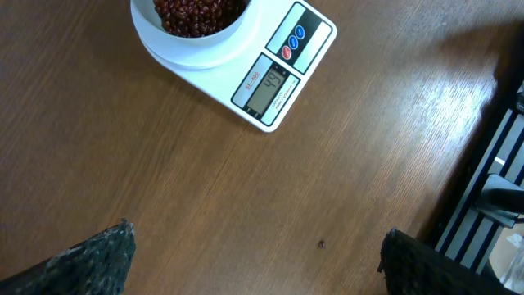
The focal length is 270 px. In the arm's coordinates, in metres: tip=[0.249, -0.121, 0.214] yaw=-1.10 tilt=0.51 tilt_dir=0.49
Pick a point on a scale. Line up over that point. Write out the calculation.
Scale: pixel (251, 70)
Where the gripper would land: (263, 187)
Error right in the image ≈ -0.014 m
Error up in the image ≈ 0.135 m
Image right, in the arm's axes = (cos(yaw), sin(yaw)) = (cos(-1.10), sin(-1.10)) = (0.454, -0.891)
Image up, in the arm's axes = (-sin(yaw), cos(yaw)) = (0.891, 0.454)
Move = error right · image right + error up · image up = -0.014 · (0.454, -0.891) + 0.135 · (0.891, 0.454) = (0.114, 0.074) m
New position = tip + move = (0.249, -0.121) + (0.114, 0.074) = (0.363, -0.047) m
Distance to move = √(0.114² + 0.074²) = 0.136 m
Lined up before moving (within 0.02 m)? 0.136 ≥ 0.02, so no
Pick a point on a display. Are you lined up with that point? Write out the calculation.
Display: pixel (273, 79)
Where the gripper would land: (263, 187)
Error right in the image ≈ 0.010 m
Error up in the image ≈ 0.126 m
Image right, in the arm's axes = (cos(yaw), sin(yaw)) = (cos(-1.10), sin(-1.10)) = (0.454, -0.891)
Image up, in the arm's axes = (-sin(yaw), cos(yaw)) = (0.891, 0.454)
Move = error right · image right + error up · image up = 0.010 · (0.454, -0.891) + 0.126 · (0.891, 0.454) = (0.117, 0.048) m
New position = tip + move = (0.249, -0.121) + (0.117, 0.048) = (0.366, -0.073) m
Distance to move = √(0.117² + 0.048²) = 0.126 m
Lined up (within 0.02 m)? 0.126 ≥ 0.02, so no
